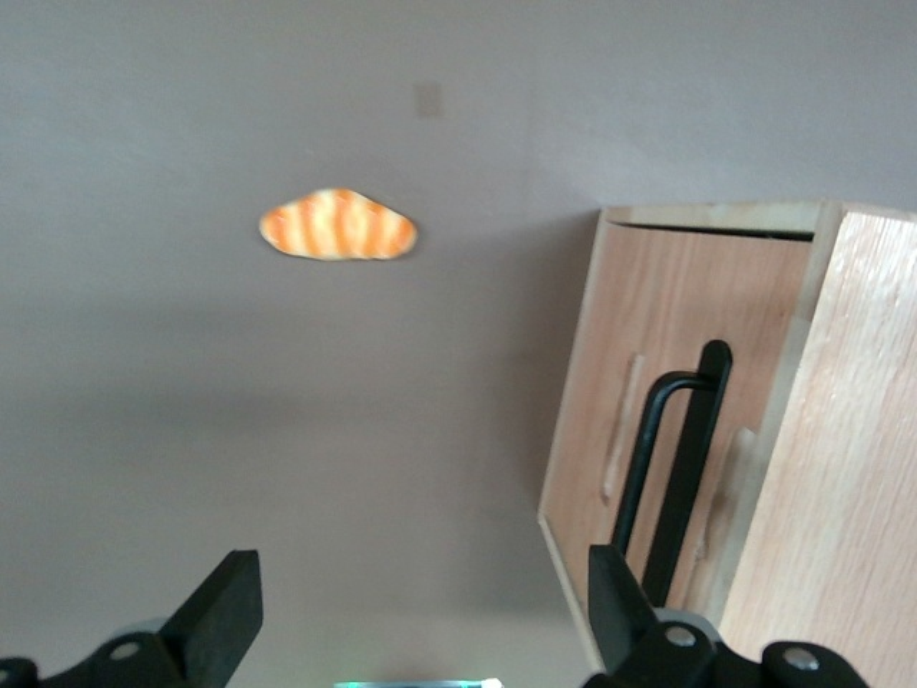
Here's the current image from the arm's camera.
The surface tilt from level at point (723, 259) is 90°.
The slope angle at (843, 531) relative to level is 0°.
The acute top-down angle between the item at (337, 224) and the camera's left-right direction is 1°.
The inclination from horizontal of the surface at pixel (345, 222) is 9°.
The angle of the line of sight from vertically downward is 13°.
